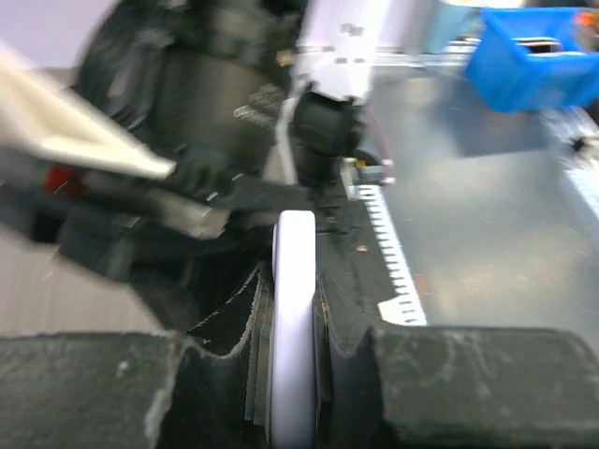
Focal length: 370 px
which one closer to camera, the point at column 238, row 273 or the phone at column 295, row 262? -> the phone at column 295, row 262
which one closer to camera, the point at column 328, row 130 or the point at column 278, row 202? -> the point at column 278, row 202
which one closer to camera, the point at column 507, row 50 or the point at column 244, row 218? -> the point at column 244, row 218
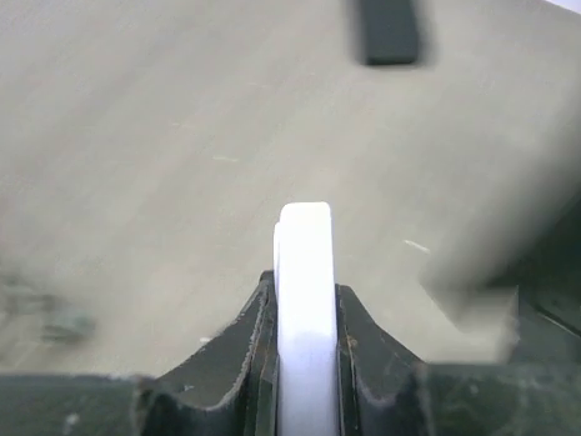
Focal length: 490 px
which one closer to camera, the point at column 547, row 375 or the point at column 544, row 93? -> the point at column 547, row 375
which one closer to camera, the point at column 101, row 276 or the phone at column 389, row 15? -> the point at column 101, row 276
which one closer to camera, the point at column 6, row 163 or the point at column 291, row 9? -> the point at column 6, row 163
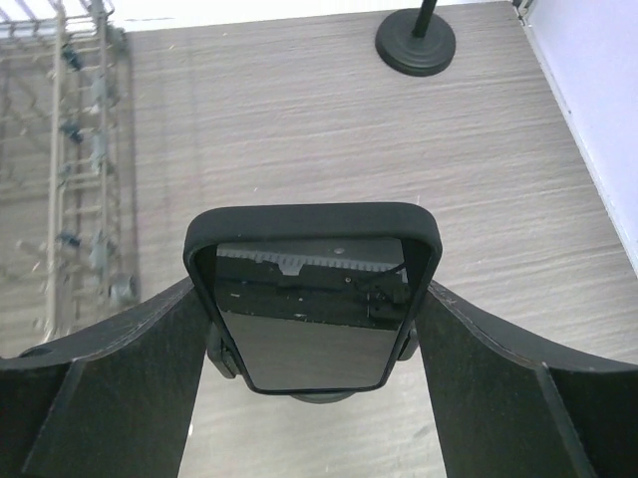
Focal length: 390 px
which one closer to camera, the phone at column 314, row 319 or the point at column 413, row 424? -> the phone at column 314, row 319
which one closer to camera, the point at column 538, row 23 or the point at column 307, row 126? -> the point at column 307, row 126
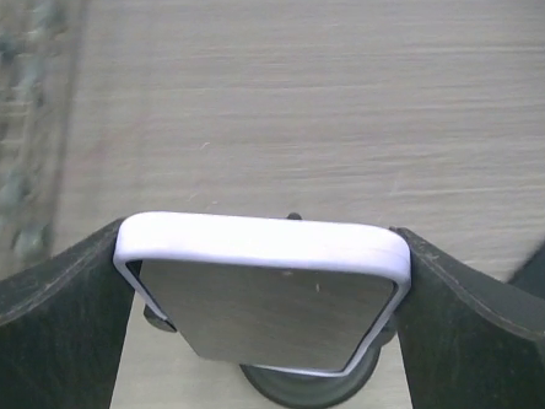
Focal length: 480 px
which one closer to camera, the phone at column 263, row 310 or the stand at column 308, row 387? -> the phone
which one closer to camera, the point at column 399, row 366 or the point at column 28, row 35? -> the point at column 399, row 366
